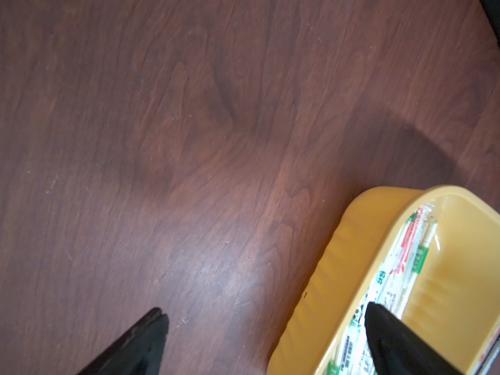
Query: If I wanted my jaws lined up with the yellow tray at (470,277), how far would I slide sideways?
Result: 0.195 m right
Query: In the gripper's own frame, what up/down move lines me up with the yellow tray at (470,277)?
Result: 0.075 m down
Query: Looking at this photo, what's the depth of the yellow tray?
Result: Roughly 0.204 m
